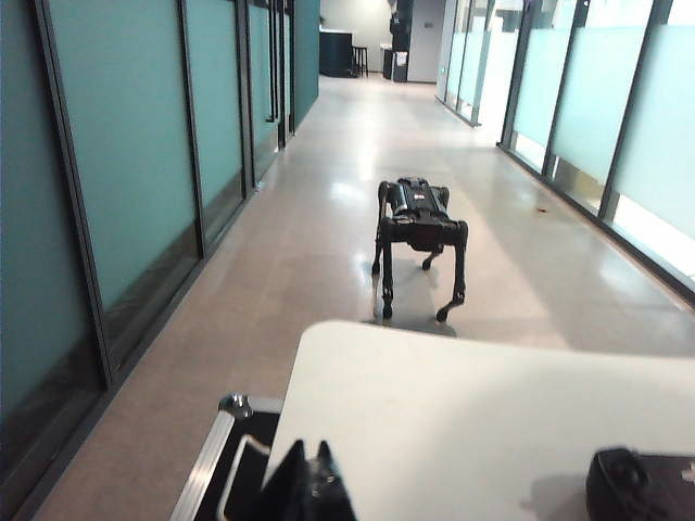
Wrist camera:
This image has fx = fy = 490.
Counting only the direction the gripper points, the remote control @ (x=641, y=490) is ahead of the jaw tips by 180 mm.
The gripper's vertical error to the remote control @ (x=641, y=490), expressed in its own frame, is 252 mm down.
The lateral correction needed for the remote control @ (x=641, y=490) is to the right.
